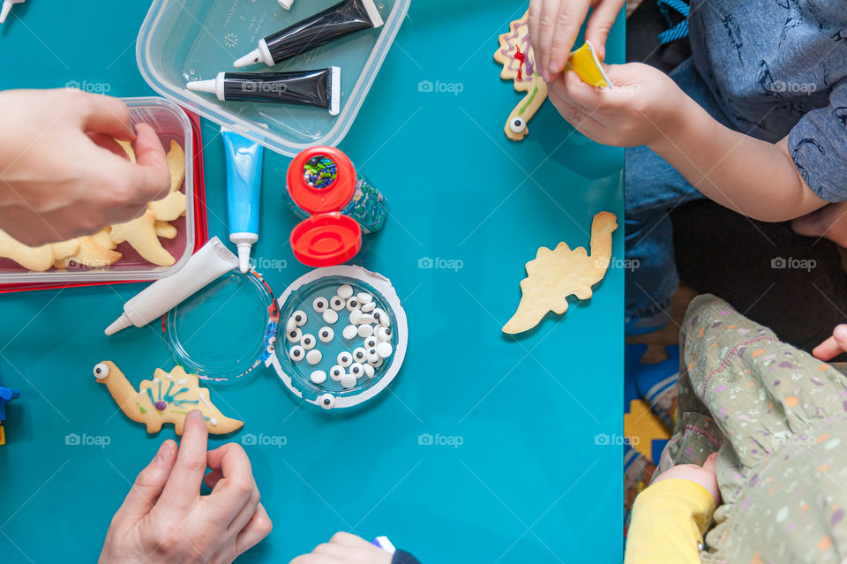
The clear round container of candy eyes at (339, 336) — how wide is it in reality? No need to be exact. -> roughly 10 cm
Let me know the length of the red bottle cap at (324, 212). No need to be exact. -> roughly 8 cm
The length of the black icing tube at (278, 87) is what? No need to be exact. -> roughly 11 cm
